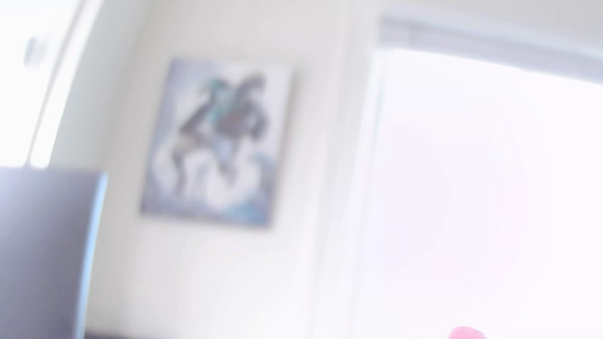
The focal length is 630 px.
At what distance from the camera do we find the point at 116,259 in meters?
1.009

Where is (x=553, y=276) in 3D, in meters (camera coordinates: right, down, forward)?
(0.429, 0.182, 0.998)

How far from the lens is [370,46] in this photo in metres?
1.110

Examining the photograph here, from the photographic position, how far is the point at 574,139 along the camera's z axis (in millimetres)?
1074

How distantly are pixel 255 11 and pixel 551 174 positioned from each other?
2.051 feet

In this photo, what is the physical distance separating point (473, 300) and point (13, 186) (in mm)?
747

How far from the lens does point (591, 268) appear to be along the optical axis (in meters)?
0.999

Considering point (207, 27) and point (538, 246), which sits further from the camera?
point (207, 27)

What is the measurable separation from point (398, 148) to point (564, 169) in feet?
1.006

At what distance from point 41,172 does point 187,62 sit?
573 mm

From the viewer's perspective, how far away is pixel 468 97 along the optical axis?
1101mm

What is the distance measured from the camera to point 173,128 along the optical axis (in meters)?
1.075

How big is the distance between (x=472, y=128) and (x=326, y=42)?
0.306 metres

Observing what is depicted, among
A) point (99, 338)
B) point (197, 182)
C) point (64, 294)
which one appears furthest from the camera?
point (197, 182)

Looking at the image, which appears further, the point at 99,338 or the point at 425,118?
the point at 425,118

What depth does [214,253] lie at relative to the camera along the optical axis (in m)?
1.004

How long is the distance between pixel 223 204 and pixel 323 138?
20.1 centimetres

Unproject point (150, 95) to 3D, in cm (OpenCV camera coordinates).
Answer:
(-28.0, -13.8, 109.8)

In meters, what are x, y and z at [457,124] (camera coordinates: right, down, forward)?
(0.274, -0.082, 1.085)

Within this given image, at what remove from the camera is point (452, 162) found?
1.064 m

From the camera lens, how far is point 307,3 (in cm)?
114.5

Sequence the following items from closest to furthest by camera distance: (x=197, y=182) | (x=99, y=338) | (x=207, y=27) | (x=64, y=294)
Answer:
(x=64, y=294), (x=99, y=338), (x=197, y=182), (x=207, y=27)
